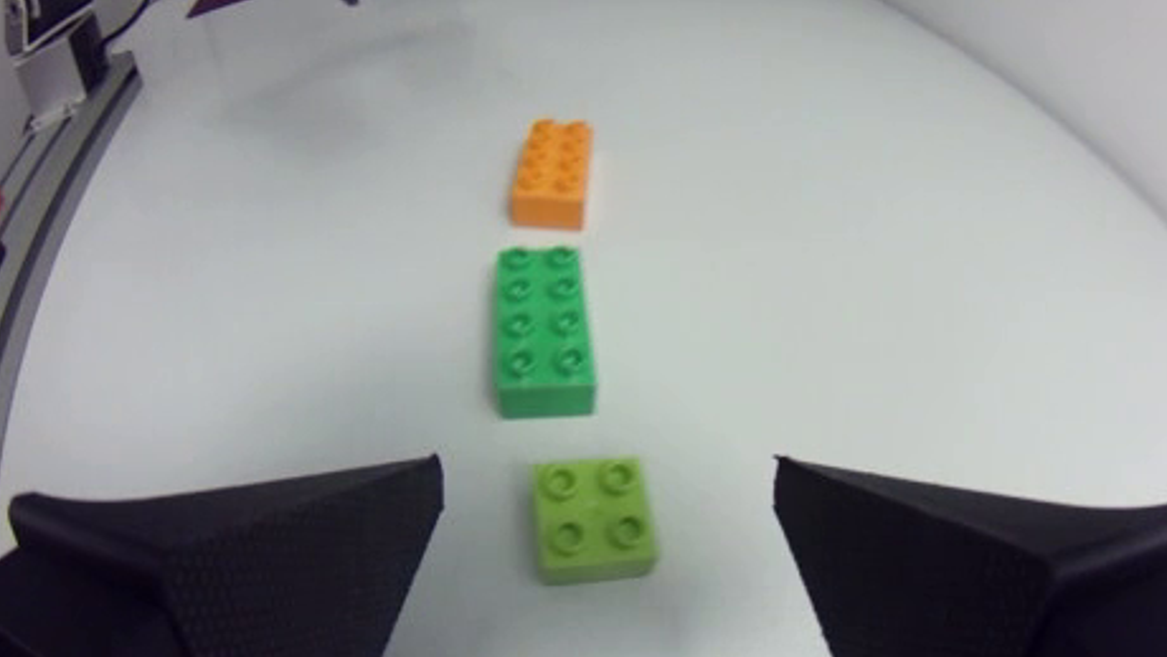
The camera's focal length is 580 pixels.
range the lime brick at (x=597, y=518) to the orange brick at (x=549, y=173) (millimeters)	158
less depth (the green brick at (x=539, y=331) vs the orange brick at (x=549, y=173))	green brick
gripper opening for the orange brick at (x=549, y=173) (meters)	0.03
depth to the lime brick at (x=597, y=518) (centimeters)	15
